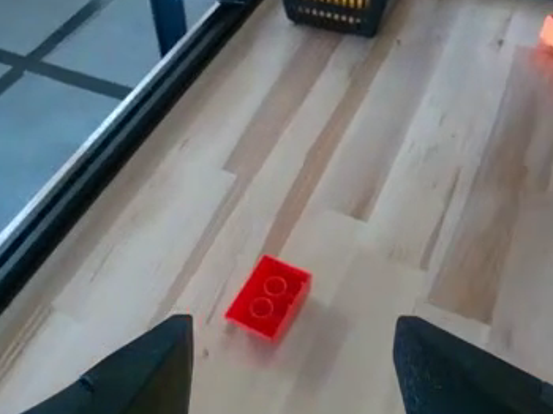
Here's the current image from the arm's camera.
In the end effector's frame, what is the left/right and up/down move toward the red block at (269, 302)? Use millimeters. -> left by 3 mm, down by 69 mm
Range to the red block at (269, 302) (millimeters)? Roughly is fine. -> 288 mm
